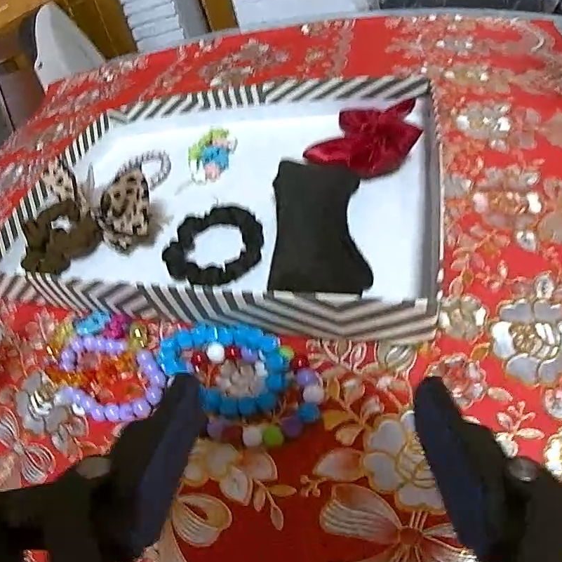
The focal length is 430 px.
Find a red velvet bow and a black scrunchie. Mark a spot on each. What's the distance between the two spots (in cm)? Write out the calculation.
Red velvet bow: pixel (375, 141), depth ≈ 28.0 cm
Black scrunchie: pixel (238, 217), depth ≈ 27.3 cm
Gap in the image plane ≈ 10.5 cm
Depth gap = 28.0 − 27.3 = 0.7 cm
Distance = √(gap in the image plane² + depth gap²) = √(10.5² + 0.7²) = 10.5 cm
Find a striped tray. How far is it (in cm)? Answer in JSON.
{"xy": [406, 318], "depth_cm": 18.3}
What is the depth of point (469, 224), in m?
0.248
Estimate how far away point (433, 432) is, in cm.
9.8
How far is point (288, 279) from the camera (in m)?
0.207
